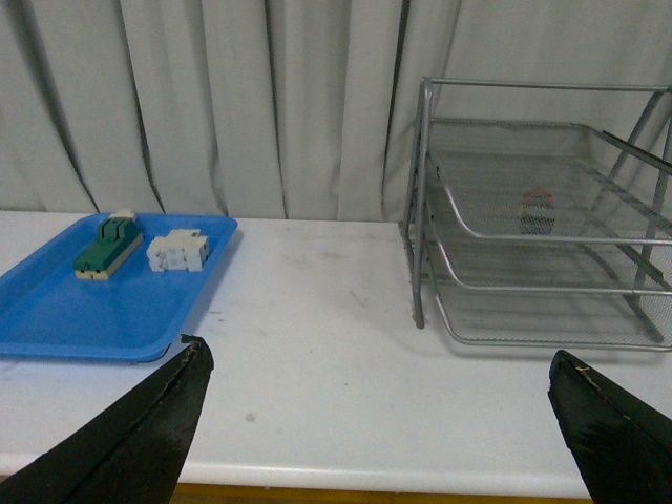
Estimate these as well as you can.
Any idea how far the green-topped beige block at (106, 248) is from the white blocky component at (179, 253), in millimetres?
109 millimetres.
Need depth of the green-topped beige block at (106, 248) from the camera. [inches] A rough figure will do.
23 inches.
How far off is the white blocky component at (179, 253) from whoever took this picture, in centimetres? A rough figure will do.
59 centimetres.
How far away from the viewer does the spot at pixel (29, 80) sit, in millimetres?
613 millimetres.
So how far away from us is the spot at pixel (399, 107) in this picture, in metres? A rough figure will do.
0.62 metres.
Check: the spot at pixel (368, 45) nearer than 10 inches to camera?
No.
